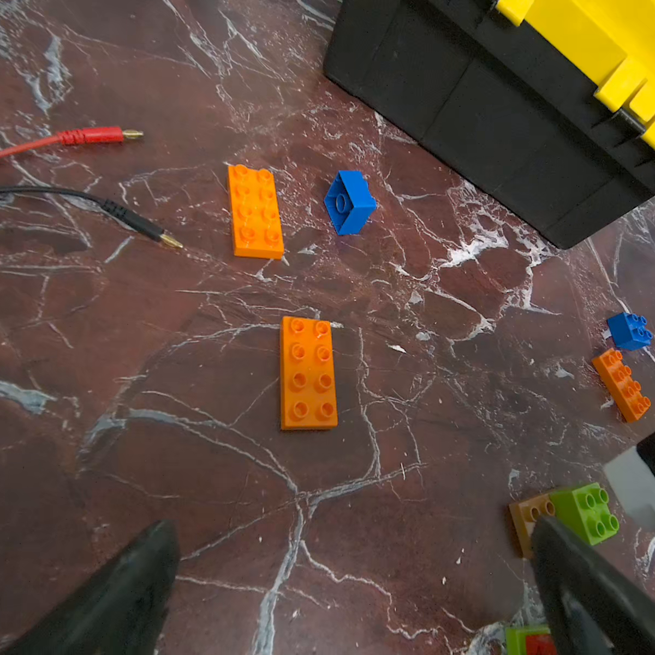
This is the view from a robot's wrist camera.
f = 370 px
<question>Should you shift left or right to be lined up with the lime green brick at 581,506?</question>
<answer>right</answer>
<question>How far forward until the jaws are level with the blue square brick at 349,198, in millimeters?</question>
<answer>219</answer>
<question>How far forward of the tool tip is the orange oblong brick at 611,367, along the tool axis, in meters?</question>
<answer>0.245</answer>
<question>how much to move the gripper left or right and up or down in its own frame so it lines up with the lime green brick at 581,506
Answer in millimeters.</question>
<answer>right by 155, down by 125</answer>
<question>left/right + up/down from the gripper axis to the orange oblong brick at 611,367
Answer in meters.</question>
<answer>right by 0.257, down by 0.110</answer>
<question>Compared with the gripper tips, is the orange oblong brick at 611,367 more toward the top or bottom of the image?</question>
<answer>top</answer>
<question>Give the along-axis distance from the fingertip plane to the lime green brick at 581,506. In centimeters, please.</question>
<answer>10.7</answer>
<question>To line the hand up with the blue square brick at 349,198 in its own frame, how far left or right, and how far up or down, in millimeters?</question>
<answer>left by 2, up by 44</answer>
